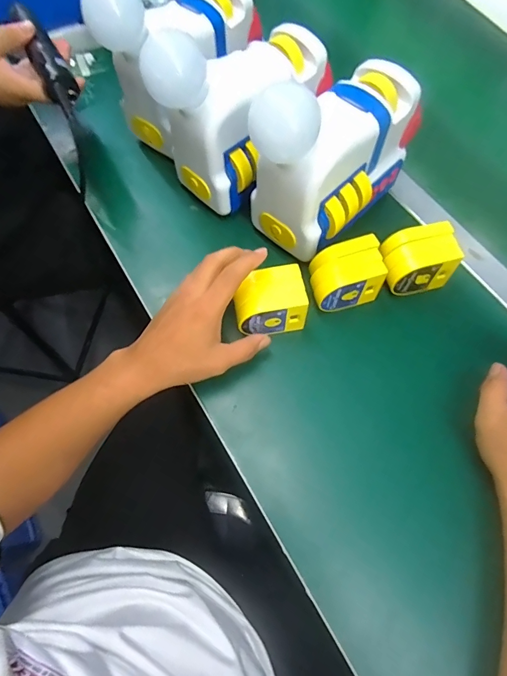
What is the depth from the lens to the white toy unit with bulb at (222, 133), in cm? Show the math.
Edge pixels: (300, 26), (219, 215)
Physical size across the view: about 23.4 cm
Size in pixels = sqrt((300 - 219)^2 + (215 - 26)^2) = 206 px
Focal length: about 390 px
Distance from the camera = focal length * physical size / size in pixels = 390 * 23.4 / 206 = 44.3 cm
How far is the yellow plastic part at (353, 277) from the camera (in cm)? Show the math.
Edge pixels: (311, 287), (385, 265)
Physical size across the view: about 8.7 cm
Size in pixels = sqrt((385 - 311)^2 + (287 - 265)^2) = 77 px
Distance from the camera = focal length * physical size / size in pixels = 390 * 8.7 / 77 = 44.1 cm
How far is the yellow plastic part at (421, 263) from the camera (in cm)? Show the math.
Edge pixels: (386, 266), (463, 252)
Physical size across the view: about 8.9 cm
Size in pixels = sqrt((463 - 386)^2 + (266 - 252)^2) = 78 px
Distance from the camera = focal length * physical size / size in pixels = 390 * 8.9 / 78 = 44.5 cm
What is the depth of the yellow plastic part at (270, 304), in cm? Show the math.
Edge pixels: (233, 299), (308, 299)
Physical size across the view: about 8.1 cm
Size in pixels = 308 - 233 = 75 px
Distance from the camera = focal length * physical size / size in pixels = 390 * 8.1 / 75 = 42.1 cm
